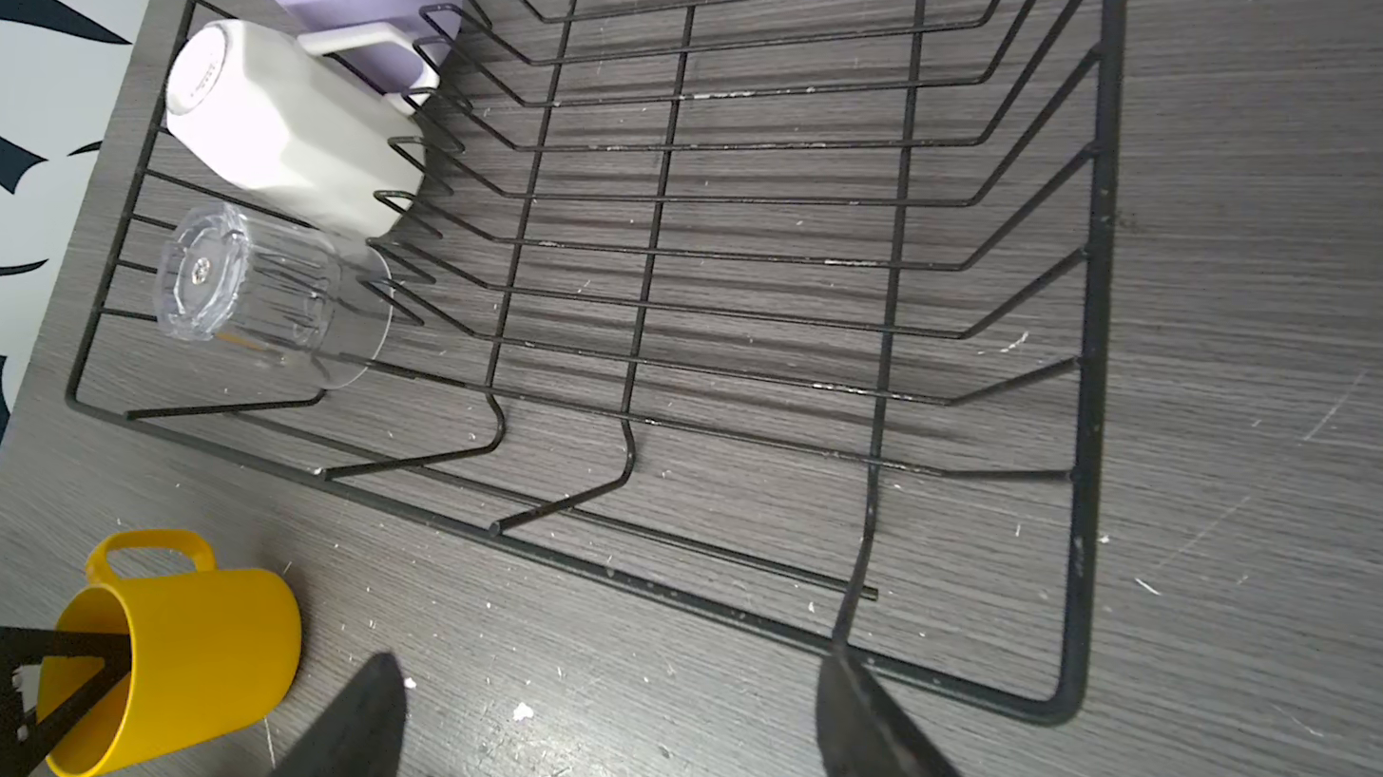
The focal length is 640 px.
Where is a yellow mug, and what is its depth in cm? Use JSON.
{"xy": [206, 623], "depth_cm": 32.5}
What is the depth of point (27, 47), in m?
0.588
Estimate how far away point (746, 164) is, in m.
0.320
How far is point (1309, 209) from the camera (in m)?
0.228
